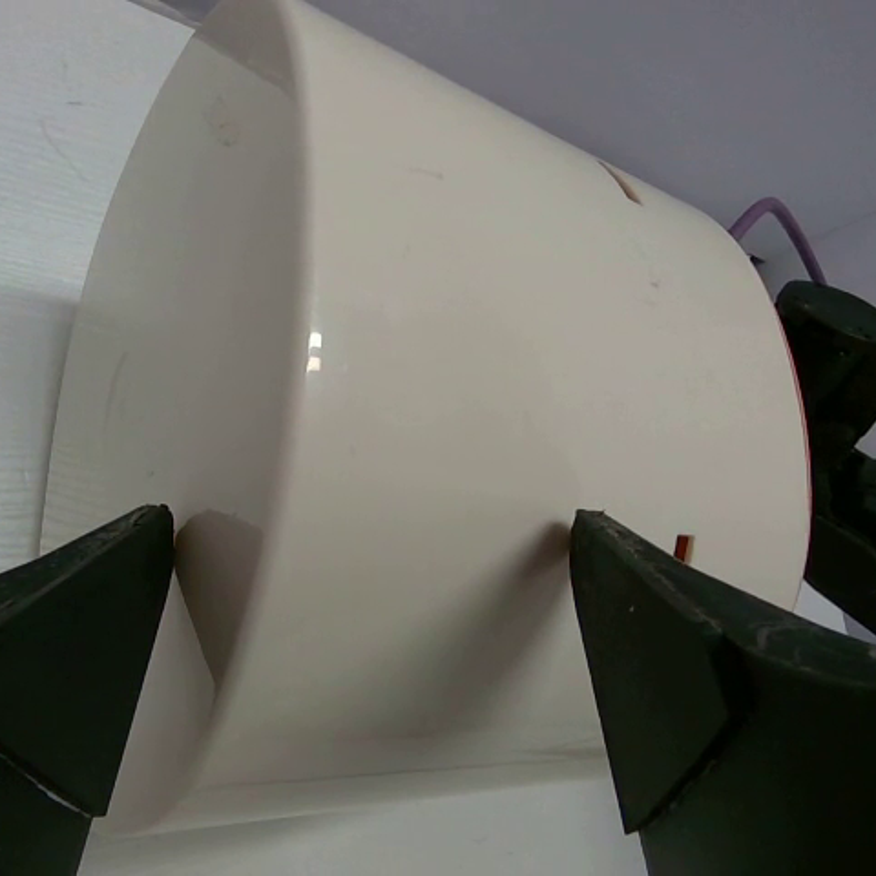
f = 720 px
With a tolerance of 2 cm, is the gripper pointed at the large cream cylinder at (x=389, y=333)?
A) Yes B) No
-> B
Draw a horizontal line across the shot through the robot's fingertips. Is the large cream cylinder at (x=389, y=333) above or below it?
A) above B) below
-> A
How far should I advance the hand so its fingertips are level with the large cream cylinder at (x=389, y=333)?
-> 13 mm.
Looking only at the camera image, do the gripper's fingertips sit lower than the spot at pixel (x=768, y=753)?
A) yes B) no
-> B
